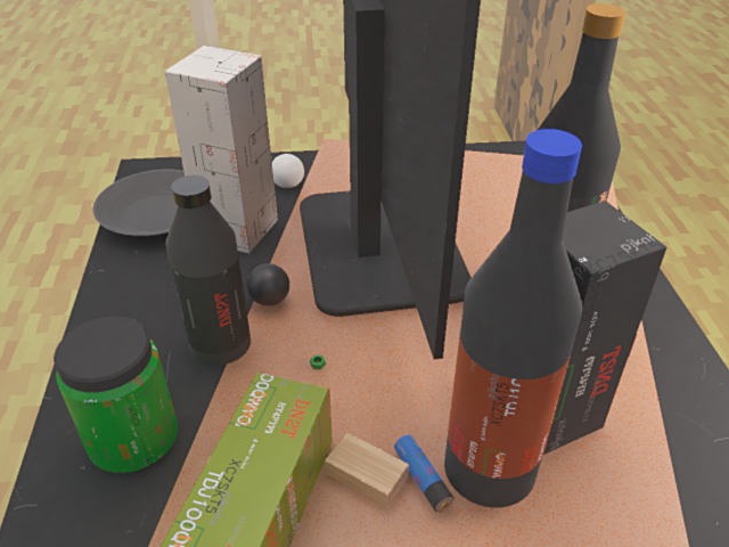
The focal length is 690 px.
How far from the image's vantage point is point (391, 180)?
659mm

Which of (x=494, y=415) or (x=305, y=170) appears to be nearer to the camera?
(x=494, y=415)

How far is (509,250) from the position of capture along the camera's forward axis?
41.2 centimetres

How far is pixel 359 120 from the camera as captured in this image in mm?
657

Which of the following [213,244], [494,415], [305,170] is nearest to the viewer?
[494,415]

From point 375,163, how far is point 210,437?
0.304m

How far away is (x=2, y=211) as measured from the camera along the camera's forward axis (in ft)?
7.066

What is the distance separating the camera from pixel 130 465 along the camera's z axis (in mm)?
555

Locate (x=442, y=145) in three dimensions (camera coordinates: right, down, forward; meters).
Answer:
(0.052, -0.085, 0.456)

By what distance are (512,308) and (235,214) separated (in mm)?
419

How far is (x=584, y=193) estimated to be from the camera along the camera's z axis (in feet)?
1.970

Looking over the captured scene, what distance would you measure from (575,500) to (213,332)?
0.340 metres

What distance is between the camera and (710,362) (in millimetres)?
655

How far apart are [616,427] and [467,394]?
0.197 m

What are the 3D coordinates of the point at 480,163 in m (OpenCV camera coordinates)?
(0.158, -0.150, 0.939)

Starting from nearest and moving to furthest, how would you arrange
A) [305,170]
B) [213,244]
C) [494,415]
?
[494,415] < [213,244] < [305,170]

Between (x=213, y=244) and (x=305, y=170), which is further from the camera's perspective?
(x=305, y=170)

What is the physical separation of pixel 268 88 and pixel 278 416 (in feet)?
8.164

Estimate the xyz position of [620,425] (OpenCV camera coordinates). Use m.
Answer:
(0.224, 0.133, 0.598)

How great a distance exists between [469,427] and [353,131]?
331mm

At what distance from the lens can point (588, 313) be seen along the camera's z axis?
0.474 metres

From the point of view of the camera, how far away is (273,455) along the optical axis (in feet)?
1.624
